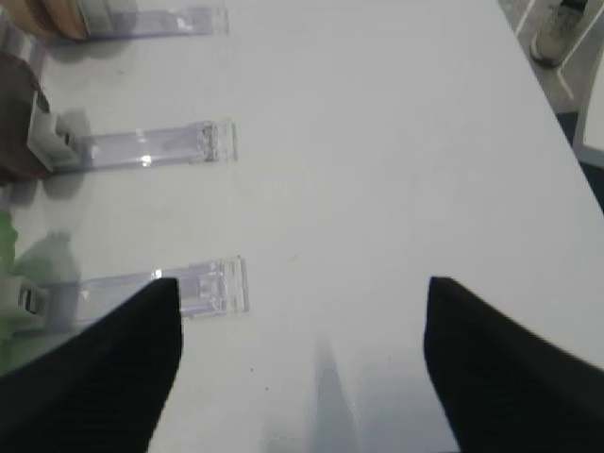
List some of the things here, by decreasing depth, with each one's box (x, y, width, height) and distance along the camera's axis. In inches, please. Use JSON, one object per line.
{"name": "clear plastic strip", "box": [80, 0, 148, 40], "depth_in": 16.2}
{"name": "clear plastic strip", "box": [55, 120, 183, 54], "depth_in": 14.7}
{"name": "clear plastic strip", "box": [42, 257, 207, 75], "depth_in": 12.3}
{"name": "green object", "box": [0, 211, 18, 63], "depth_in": 11.6}
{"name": "green object", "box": [0, 320, 11, 57], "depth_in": 11.2}

